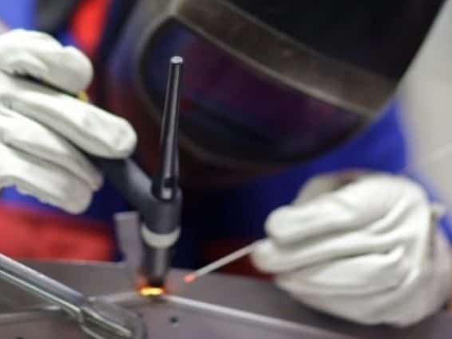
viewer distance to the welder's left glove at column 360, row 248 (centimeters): 78.0
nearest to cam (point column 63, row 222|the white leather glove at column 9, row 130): white leather glove at column 9, row 130
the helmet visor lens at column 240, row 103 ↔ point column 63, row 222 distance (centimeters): 17.8
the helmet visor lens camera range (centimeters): 82.9
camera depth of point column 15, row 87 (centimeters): 73.7
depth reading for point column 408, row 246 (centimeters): 79.9
